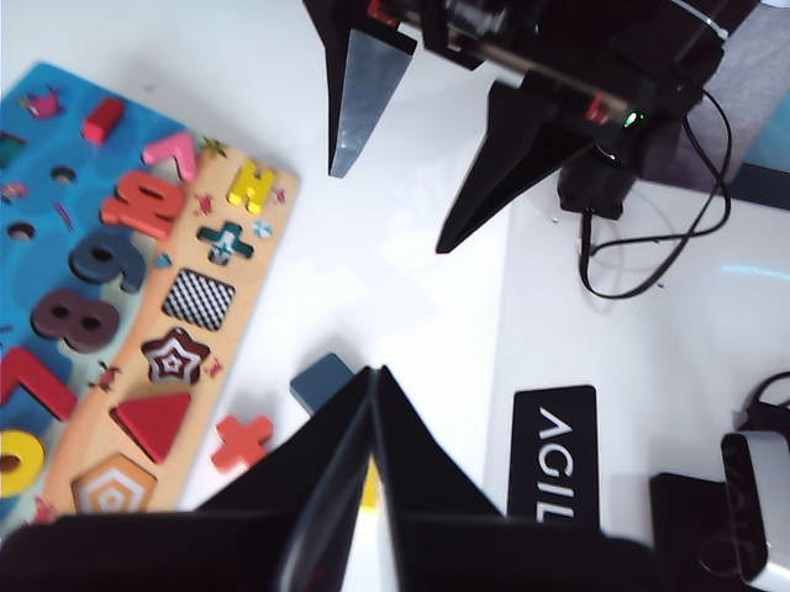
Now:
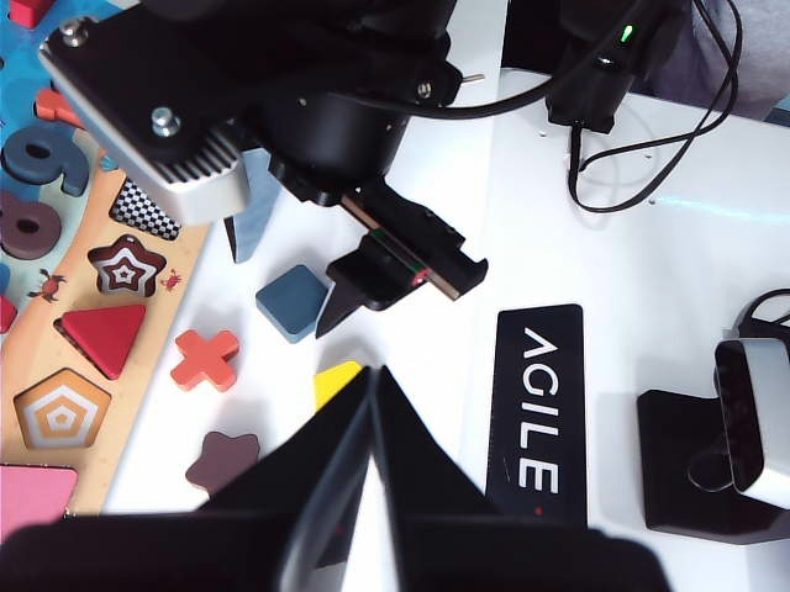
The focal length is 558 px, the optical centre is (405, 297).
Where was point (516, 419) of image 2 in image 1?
[532, 501]
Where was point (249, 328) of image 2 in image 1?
[283, 414]
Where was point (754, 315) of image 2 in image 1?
[762, 398]
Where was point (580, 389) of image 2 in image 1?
[594, 470]
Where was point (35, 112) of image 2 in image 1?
[100, 219]
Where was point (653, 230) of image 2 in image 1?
[662, 312]
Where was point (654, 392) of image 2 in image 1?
[666, 475]
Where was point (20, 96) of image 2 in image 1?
[88, 205]
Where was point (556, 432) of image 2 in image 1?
[571, 513]
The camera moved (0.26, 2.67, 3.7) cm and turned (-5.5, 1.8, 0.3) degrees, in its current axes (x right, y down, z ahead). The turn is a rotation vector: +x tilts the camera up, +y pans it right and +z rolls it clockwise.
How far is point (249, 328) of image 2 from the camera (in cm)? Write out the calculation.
Same point in image 1: (283, 414)
Lens distortion: small
Corrected for the turn = (283, 414) rotated by (5.5, -1.8, -0.3) degrees = (267, 360)
Parallax in y = 360 − 328 = 32 px
Pixels from centre = 360 − 297 = 63 px
Depth = (focal length × move down − pixels from centre × move ahead) ÷ parallax = (558 × 2.67 − 63 × 3.7) ÷ 32 = (1489.86 − 233.1) ÷ 32 = 1256.76 ÷ 32 = 39.3 cm
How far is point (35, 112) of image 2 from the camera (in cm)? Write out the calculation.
Same point in image 1: (100, 219)
Lens distortion: small
Corrected for the turn = (100, 219) rotated by (5.5, -1.8, -0.3) degrees = (70, 163)
Parallax in y = 163 − 112 = 51 px
Pixels from centre = 163 − 297 = -134 px
Depth = (focal length × move down − pixels from centre × move ahead) ÷ parallax = (558 × 2.67 − (-134) × 3.7) ÷ 51 = (1489.86 − (-495.8)) ÷ 51 = 1985.66 ÷ 51 = 38.9 cm
